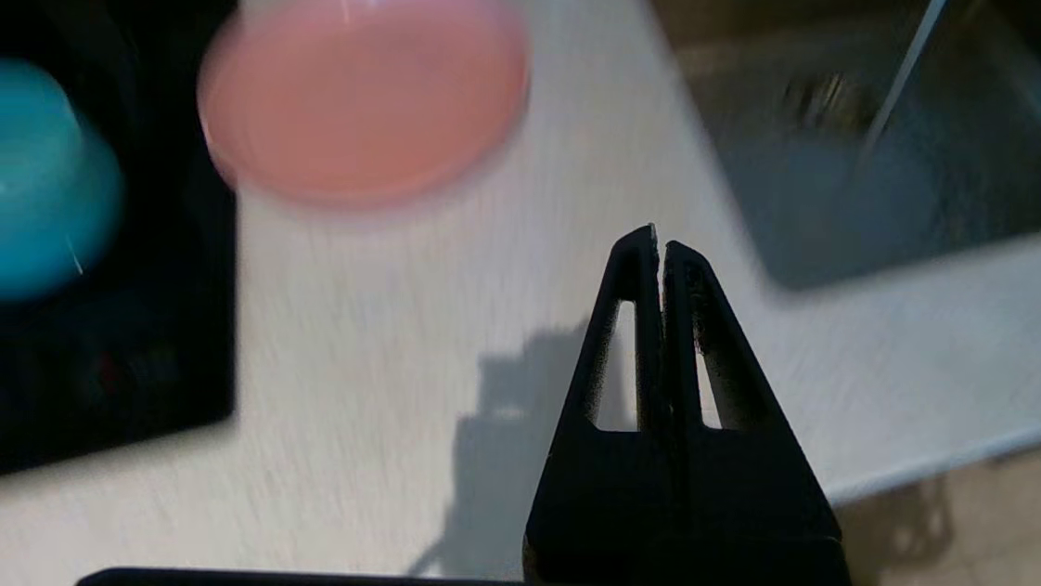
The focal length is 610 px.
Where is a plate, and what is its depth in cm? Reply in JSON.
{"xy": [364, 84], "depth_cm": 39.7}
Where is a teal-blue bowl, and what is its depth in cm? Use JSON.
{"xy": [51, 182], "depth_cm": 29.4}
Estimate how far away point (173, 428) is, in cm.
28.9
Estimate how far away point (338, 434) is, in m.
0.290
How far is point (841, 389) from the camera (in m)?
0.302
